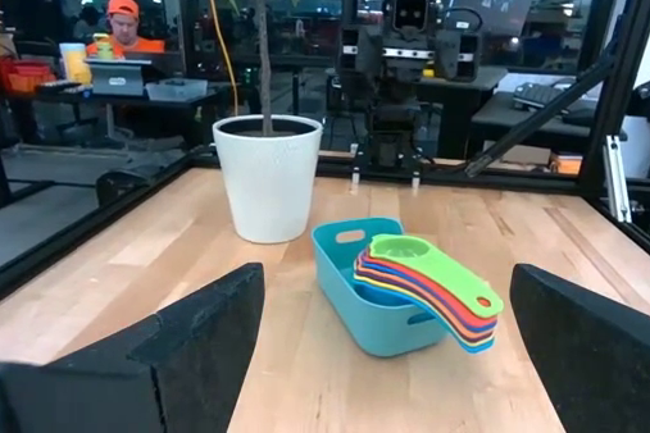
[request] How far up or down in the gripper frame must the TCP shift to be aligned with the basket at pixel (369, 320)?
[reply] 5.7in down
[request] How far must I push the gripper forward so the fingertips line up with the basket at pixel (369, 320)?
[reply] ~7.3in
